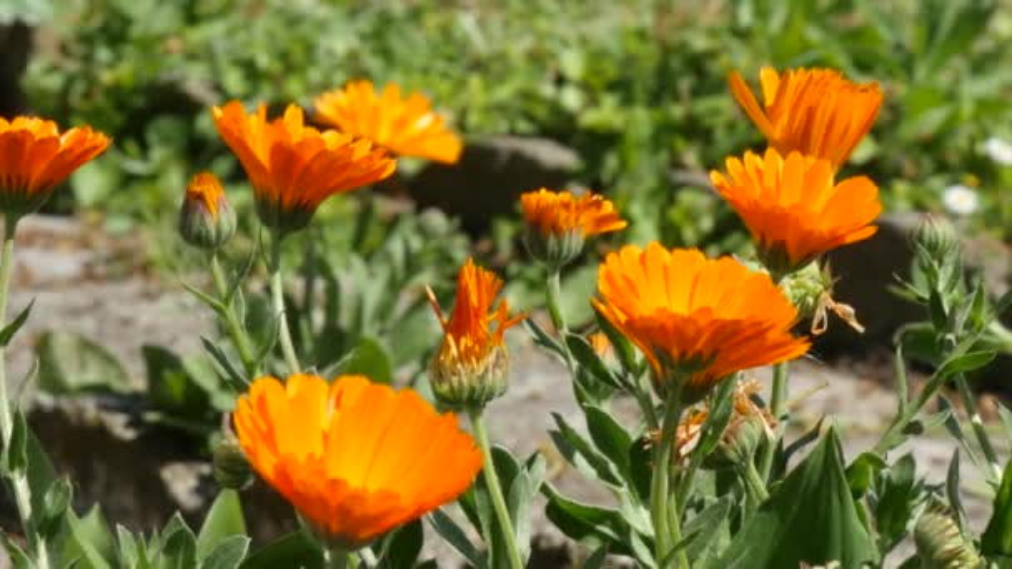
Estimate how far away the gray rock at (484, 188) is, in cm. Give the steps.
Endpoints: (408, 190), (581, 164)
Real span ≈ 10.9 cm
Span in the image = √((581 - 408)² + (190 - 164)²) = 175 px
Focal length ≈ 3240 px
Distance = focal length × real span / span in the image = 3240 × 10.9 / 175 = 201.8 cm
